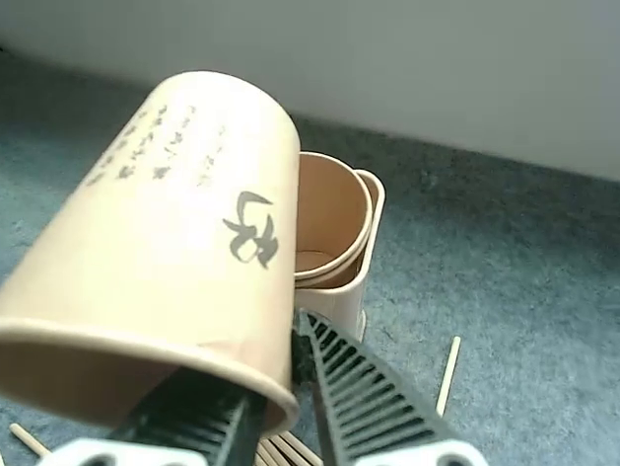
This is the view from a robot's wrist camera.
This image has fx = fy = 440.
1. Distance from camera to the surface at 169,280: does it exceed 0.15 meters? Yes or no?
no
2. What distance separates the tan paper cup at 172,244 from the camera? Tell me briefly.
0.092 meters.
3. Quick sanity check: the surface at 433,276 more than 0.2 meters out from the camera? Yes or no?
yes
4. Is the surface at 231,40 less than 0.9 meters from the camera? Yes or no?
yes
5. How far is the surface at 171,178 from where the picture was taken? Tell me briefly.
0.105 meters or so.
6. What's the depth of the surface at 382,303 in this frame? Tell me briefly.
Approximately 0.363 meters.
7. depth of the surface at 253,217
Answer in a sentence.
The depth is 0.110 meters.
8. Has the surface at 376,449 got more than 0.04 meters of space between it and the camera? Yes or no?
yes
